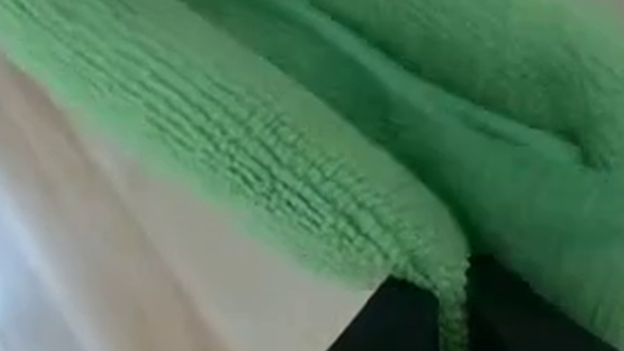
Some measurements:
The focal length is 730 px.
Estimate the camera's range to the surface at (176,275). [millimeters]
171 millimeters or so.
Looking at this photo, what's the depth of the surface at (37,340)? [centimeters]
Looks like 20.6 centimeters.
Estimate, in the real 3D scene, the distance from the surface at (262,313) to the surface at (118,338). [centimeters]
My estimate is 4.8 centimeters.
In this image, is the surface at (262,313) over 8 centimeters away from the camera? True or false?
true
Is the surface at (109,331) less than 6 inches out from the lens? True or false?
false
